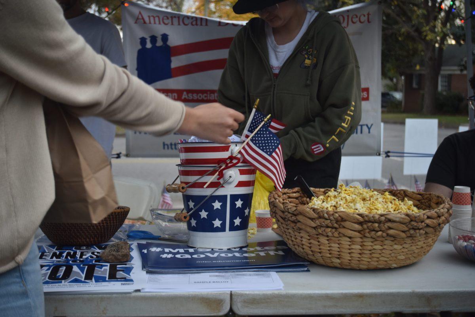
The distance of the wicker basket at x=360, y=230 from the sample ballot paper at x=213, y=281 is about 0.3 meters.
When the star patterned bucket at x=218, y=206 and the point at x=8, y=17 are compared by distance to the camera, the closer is the point at x=8, y=17.
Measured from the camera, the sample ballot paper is 1.7 meters away.
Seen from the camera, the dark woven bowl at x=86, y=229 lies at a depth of 1.9 meters.
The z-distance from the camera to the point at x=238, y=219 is 1.9 meters.
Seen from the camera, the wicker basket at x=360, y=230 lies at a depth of 1.7 meters.
